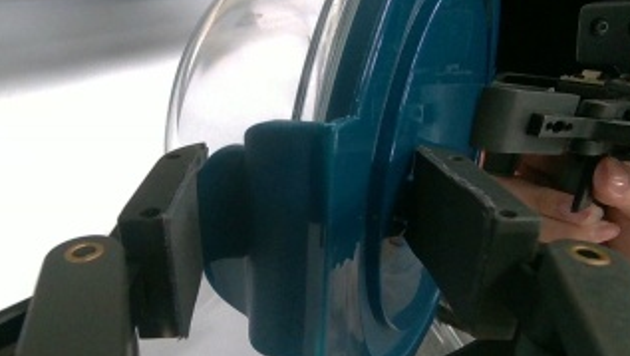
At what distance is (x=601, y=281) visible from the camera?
0.222 ft

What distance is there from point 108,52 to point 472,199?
22.0 cm

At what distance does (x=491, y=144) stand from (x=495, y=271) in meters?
0.099

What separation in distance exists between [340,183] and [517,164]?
0.197 meters

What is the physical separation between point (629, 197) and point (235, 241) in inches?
8.04

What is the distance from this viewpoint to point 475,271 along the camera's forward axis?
0.084 metres

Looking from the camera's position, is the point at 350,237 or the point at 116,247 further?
the point at 350,237

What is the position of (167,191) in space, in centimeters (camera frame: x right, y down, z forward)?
(-3.0, 0.3, 8.5)

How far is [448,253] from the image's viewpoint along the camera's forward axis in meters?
0.096

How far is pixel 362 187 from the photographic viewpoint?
96 mm

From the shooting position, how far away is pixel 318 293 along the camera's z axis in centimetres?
9.2

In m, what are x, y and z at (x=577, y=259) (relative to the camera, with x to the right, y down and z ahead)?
(0.042, 0.013, 0.073)

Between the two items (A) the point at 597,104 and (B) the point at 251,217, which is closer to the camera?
(B) the point at 251,217

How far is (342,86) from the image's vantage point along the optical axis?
0.092 meters

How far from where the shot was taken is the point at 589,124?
0.170 metres

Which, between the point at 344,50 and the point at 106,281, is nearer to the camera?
the point at 106,281

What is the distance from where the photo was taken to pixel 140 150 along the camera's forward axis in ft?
0.726
